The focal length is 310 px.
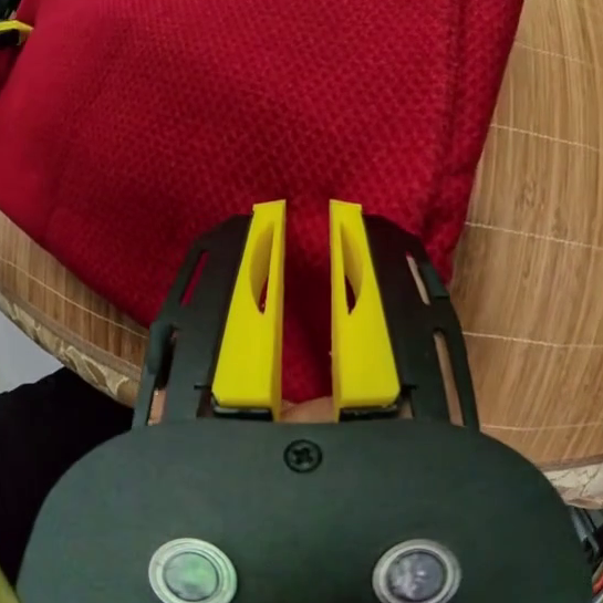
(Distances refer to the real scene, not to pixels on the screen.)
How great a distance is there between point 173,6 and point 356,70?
147mm

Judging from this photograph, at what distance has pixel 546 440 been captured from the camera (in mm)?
190

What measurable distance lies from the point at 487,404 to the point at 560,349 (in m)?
0.064

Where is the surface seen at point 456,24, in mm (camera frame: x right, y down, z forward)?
(87, -145, 109)

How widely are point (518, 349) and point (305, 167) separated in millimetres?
180

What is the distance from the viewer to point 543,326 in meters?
0.172

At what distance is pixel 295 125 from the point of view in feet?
0.470

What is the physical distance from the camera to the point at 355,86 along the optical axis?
13.5 centimetres

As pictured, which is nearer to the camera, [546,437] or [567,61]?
[567,61]

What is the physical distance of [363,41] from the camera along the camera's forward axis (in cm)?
12.7

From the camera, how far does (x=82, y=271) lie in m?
0.196

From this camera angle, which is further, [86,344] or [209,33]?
[86,344]

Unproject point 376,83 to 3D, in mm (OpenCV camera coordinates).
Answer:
(40, -113, 132)

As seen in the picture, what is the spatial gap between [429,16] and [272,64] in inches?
3.81

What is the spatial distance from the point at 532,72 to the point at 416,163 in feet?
0.418

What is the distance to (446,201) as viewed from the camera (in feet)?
0.469

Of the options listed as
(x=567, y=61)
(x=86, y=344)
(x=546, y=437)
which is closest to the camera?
(x=567, y=61)

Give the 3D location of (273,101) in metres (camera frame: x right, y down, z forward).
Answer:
(-0.016, -0.107, 0.143)

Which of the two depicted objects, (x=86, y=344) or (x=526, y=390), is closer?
(x=526, y=390)

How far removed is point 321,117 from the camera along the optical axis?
14.1 cm

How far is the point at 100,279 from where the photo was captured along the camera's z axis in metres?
0.193

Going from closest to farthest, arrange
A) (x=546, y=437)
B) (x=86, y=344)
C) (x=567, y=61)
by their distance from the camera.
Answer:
(x=567, y=61), (x=546, y=437), (x=86, y=344)

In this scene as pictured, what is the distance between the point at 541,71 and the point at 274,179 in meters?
0.200
